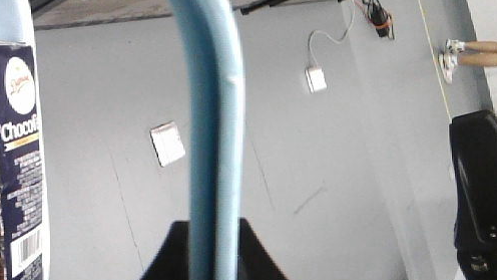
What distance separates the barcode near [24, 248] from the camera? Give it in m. about 0.22 meters
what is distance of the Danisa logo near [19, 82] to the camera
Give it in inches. about 8 inches
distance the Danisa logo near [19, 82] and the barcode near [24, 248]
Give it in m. about 0.07 meters
